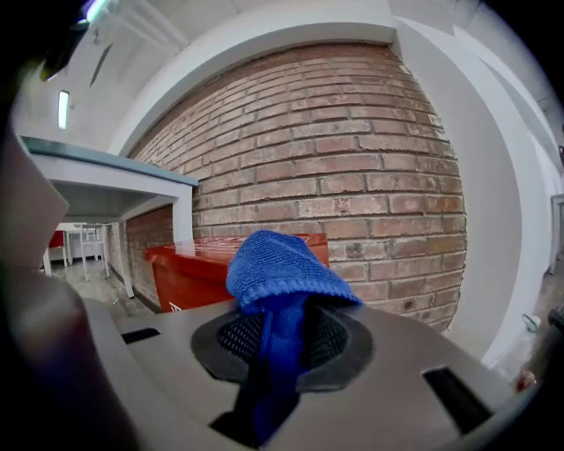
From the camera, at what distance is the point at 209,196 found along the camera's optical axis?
442mm

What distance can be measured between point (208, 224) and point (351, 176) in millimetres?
480

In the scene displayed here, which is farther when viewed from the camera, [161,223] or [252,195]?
[161,223]

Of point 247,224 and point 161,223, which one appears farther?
point 161,223

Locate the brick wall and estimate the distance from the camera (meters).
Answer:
(352,167), 0.318 meters

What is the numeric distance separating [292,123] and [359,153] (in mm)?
227

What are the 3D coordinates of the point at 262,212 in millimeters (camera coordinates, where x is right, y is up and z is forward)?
(-65, 41, 385)

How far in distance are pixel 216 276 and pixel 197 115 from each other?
2.616 ft

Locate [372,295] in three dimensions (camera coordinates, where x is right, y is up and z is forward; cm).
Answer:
(23.9, -18.7, 30.2)

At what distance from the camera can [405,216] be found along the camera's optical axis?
280 millimetres

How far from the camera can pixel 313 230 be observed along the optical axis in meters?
0.35

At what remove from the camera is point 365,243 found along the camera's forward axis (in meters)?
0.31

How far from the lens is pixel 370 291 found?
30.4 cm

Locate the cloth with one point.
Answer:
(279, 268)

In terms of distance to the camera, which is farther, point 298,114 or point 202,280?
point 298,114

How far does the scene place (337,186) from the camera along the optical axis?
12.97 inches

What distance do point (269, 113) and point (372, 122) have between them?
338mm

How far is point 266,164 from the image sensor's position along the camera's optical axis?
0.38 m

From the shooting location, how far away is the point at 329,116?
1.084 feet
